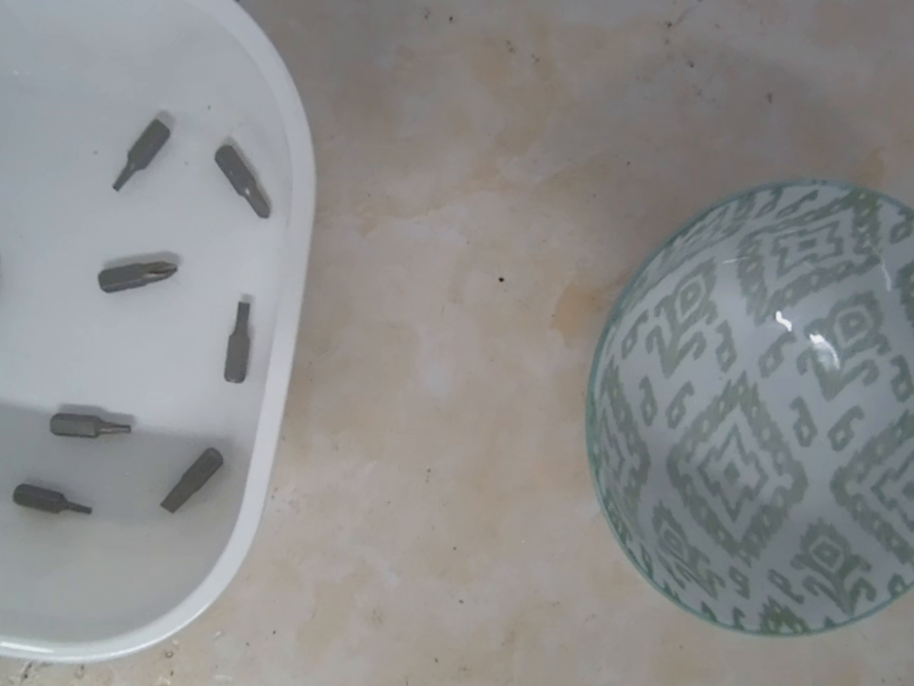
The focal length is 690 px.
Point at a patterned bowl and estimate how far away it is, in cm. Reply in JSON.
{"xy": [798, 356], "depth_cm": 23.5}
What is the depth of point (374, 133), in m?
0.233
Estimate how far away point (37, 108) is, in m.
0.223
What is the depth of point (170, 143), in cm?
22.7
